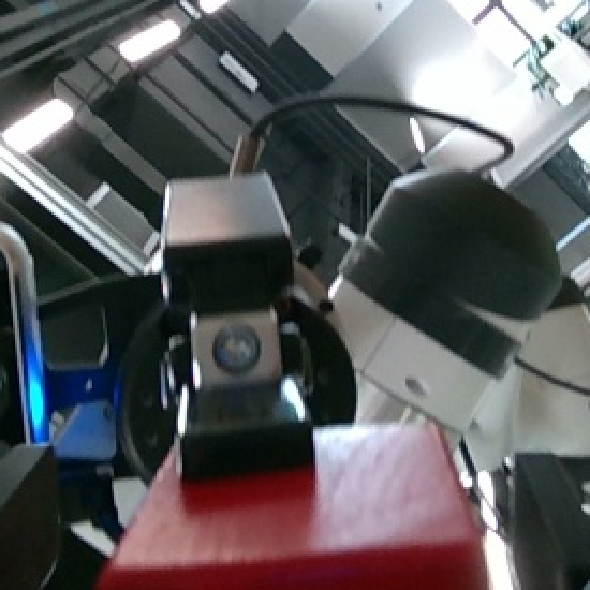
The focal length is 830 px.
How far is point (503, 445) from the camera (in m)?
0.577
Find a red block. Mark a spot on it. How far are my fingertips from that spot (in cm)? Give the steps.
Where the fingertips would meet: pixel (291, 477), depth ≈ 16.4 cm
Red block: pixel (333, 573), depth ≈ 11.9 cm
Forward = object depth - fingertip depth = 11.9 - 16.4 = -4.5 cm
Right of the fingertips ≈ 0.9 cm
Down from the fingertips ≈ -0.2 cm
Distance = √(forward² + right² + down²) = √((-4.5)² + 0.9² + (-0.2)²) = 4.6 cm
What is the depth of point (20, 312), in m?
0.233
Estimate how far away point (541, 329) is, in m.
0.632
